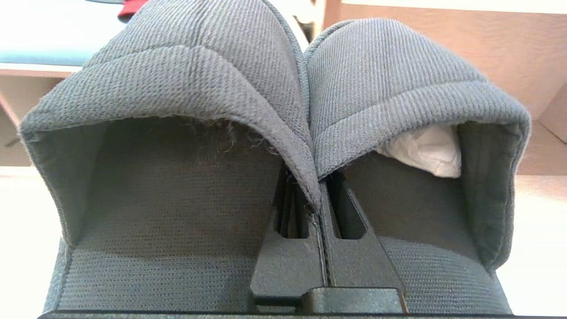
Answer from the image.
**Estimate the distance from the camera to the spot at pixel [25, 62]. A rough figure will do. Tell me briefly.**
676 mm from the camera.

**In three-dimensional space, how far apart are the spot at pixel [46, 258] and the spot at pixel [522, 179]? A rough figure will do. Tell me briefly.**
1593 mm or so.

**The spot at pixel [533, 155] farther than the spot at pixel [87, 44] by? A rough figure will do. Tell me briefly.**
Roughly 527 mm.

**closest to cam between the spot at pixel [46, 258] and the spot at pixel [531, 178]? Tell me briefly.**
Looks like the spot at pixel [46, 258].

